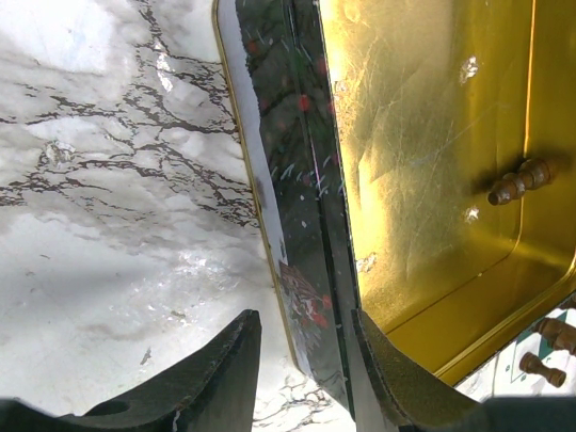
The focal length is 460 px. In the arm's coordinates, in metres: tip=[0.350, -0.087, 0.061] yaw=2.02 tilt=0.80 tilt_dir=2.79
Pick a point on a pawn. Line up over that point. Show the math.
Pawn: at (530, 365)
Spot straight below the gripper: (237, 276)
Error right in the picture ≈ 0.243 m
Error up in the picture ≈ -0.133 m
Picture right, in the arm's axes = (cos(yaw), sin(yaw)) = (cos(2.02), sin(2.02)) = (-0.434, 0.901)
Picture up, in the arm's axes = (-sin(yaw), cos(yaw)) = (-0.901, -0.434)
Move = error right × picture right + error up × picture up = 0.243 × (-0.434, 0.901) + (-0.133) × (-0.901, -0.434) = (0.014, 0.277) m
New position = tip + move = (0.350, -0.087) + (0.014, 0.277) = (0.364, 0.190) m
Distance to move = √(0.014² + 0.277²) = 0.277 m
Lined up before moving (within 0.02 m)? 0.277 ≥ 0.02, so no
